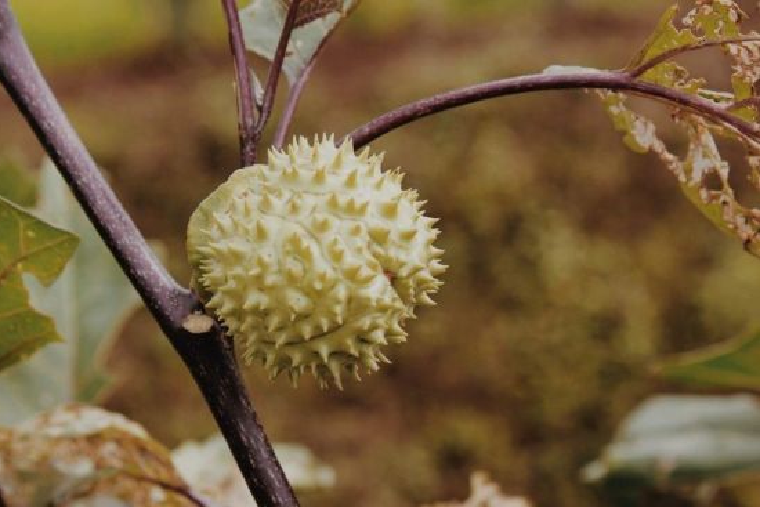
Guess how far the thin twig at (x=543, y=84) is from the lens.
Its depth is about 256mm.
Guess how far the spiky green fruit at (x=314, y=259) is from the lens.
Its depth is about 249mm.
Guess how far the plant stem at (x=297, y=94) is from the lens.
Its depth is about 282mm.
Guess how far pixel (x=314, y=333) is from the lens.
Its depth is about 247mm.
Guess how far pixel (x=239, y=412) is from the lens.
Its depth is about 242mm.
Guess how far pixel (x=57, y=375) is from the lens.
Its depth is about 397mm.
